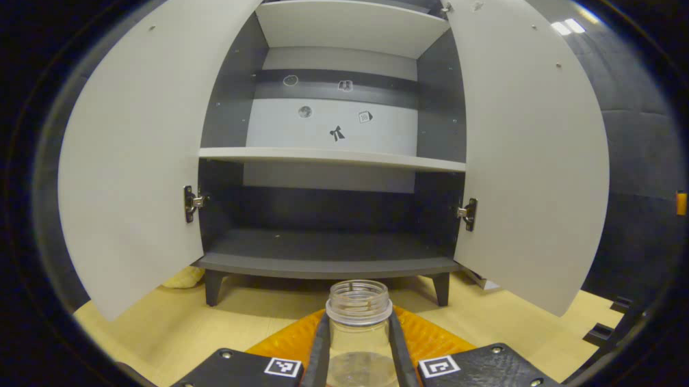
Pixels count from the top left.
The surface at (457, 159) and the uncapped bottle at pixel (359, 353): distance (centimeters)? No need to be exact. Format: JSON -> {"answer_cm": 45}
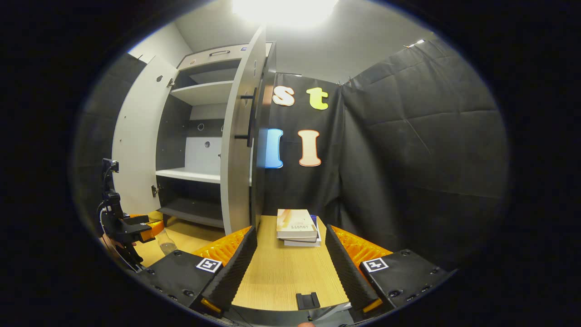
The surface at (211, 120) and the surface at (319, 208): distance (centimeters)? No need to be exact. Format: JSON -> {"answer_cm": 106}
